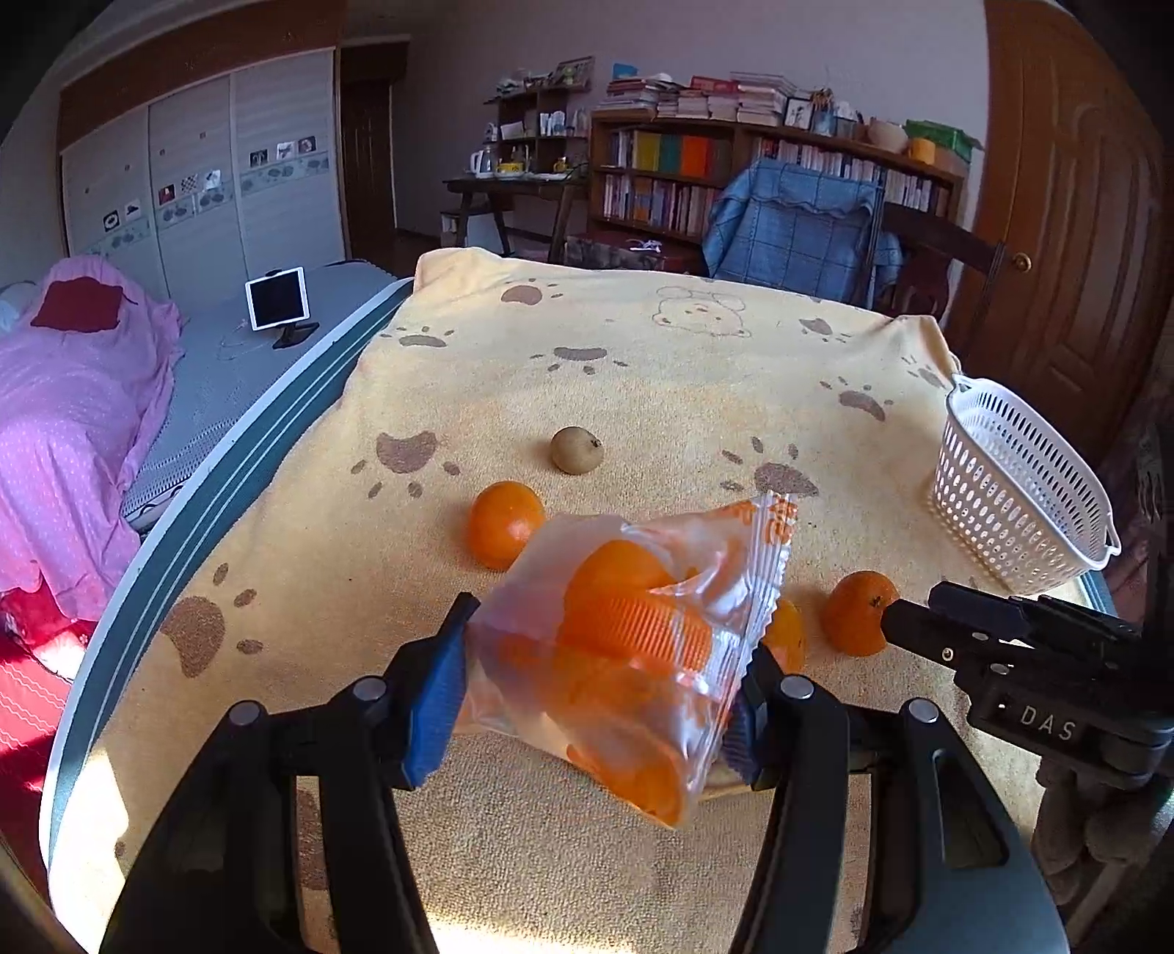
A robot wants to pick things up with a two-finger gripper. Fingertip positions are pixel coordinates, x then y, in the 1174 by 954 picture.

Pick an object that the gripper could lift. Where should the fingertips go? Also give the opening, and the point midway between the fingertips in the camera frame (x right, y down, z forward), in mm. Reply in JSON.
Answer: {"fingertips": [[515, 448], [640, 463]], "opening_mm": 71, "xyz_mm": [-3, -16, 255]}

